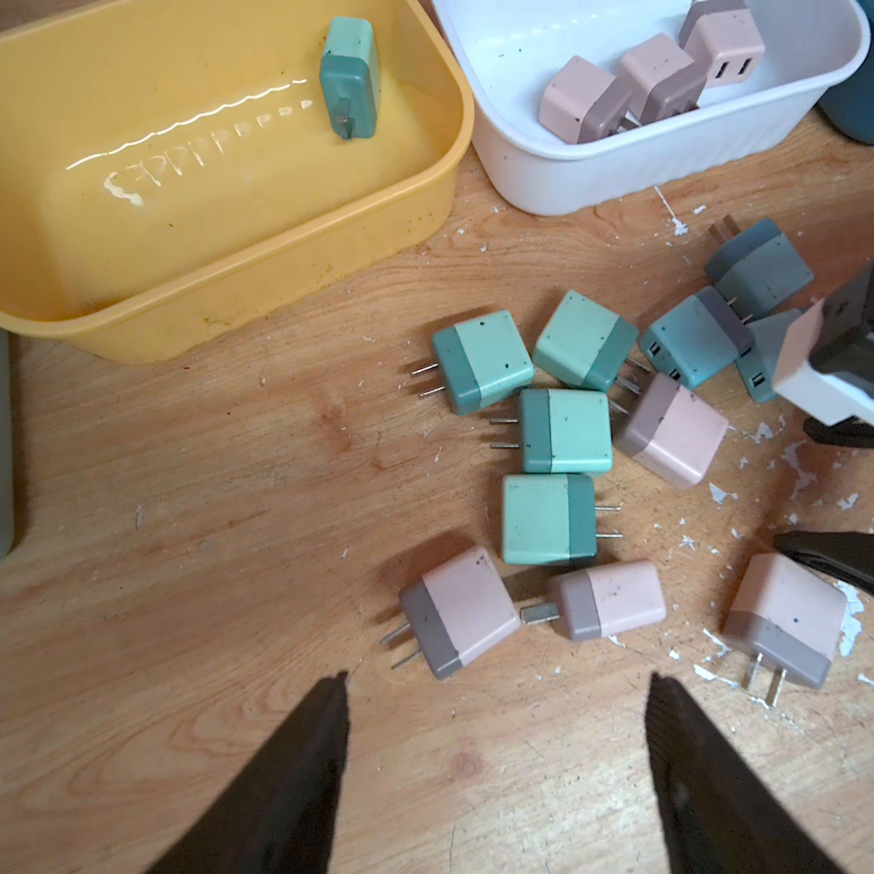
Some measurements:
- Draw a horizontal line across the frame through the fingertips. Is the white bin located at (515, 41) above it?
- yes
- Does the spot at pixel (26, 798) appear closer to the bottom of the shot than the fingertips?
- yes
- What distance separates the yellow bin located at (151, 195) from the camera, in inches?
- 11.5 inches
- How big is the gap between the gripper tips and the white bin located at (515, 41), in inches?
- 15.4 inches
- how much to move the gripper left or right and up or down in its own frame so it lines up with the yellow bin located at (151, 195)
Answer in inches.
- left by 8.0 inches / up by 2.7 inches
